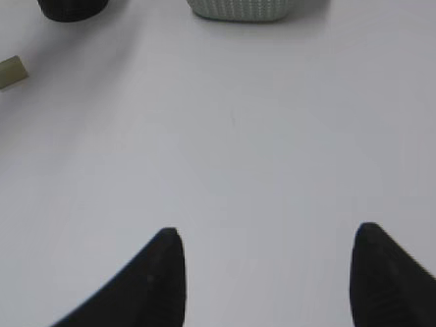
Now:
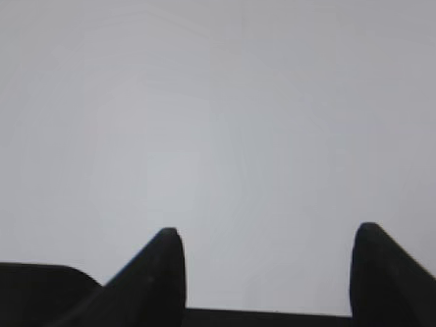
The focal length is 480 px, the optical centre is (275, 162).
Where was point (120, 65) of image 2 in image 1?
[118, 158]
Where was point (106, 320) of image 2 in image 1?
on the gripper
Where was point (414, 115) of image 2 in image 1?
[387, 199]
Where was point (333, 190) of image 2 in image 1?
[314, 266]
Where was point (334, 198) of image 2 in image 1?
[315, 273]
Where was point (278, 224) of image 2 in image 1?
[261, 298]
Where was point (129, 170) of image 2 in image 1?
[117, 248]
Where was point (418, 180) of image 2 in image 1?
hidden
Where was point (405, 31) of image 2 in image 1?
[374, 131]
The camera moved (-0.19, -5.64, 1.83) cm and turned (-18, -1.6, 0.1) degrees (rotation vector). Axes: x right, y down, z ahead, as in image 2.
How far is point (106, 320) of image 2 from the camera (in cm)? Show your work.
Same point in image 1: it moves with the camera, so can't triangulate
Estimated depth ≈ 7.9 cm
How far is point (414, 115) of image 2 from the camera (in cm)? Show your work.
Same point in image 1: (387, 199)
Lens distortion: small
Without the rotation = (387, 199) rotated by (18, 1.6, -0.1) degrees = (404, 45)
Parallax in y = 45 - 115 = -70 px
Pixels from centre = 45 - 162 = -117 px
Depth = (focal length × move down - pixels from centre × move ahead) / parallax = (480 × (-5.64) - (-117) × 1.83) / (-70) = (-2707.2 - (-214.11)) / (-70) = -2493.09 / (-70) = 35.6 cm
